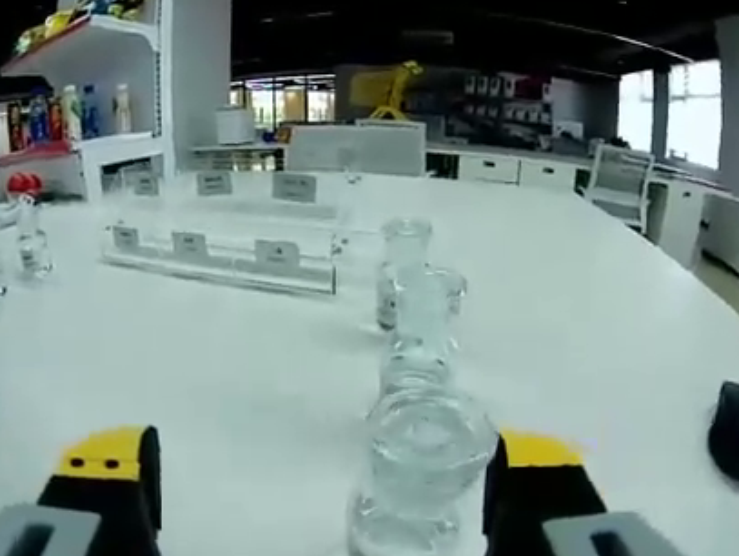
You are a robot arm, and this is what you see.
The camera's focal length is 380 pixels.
Operator: Between the spot at 342,542 and the spot at 138,0, how much farther out is the latter, in m? Digits only.
Robot: 0.709
Operator: Range to the spot at 374,155, in m? Digits only.
Robot: 1.223
Operator: The spot at 285,360 closer than 0.2m to the lens? Yes or no?
Robot: No
Operator: How far is the spot at 220,9 from me, looking through this camera, in m? Digits only.
Robot: 2.887
